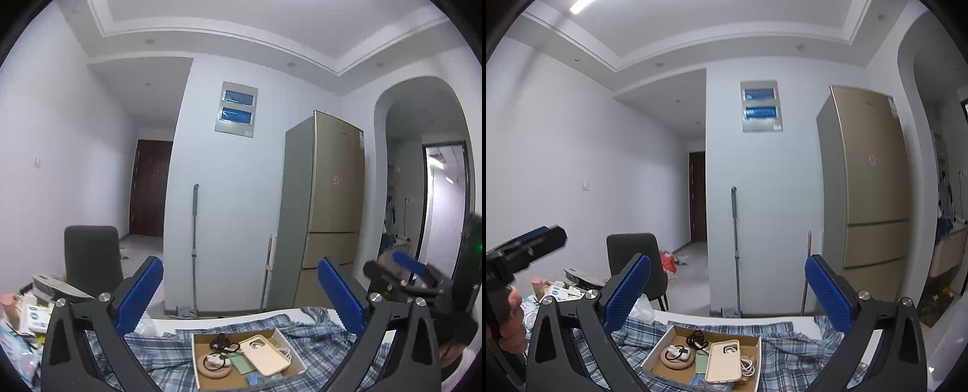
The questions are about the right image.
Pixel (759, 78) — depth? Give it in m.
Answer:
That's 1.38m.
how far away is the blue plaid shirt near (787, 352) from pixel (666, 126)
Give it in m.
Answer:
Approximately 3.63m.
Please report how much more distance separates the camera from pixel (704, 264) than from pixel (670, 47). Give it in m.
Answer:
1.74m behind.
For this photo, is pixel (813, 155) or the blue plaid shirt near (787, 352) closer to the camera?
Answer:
The blue plaid shirt near (787, 352) sits closer.
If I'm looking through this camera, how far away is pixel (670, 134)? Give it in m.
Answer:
The camera is 3.38m from pixel (670, 134).
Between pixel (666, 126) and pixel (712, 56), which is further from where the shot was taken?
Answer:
Pixel (666, 126), by depth.
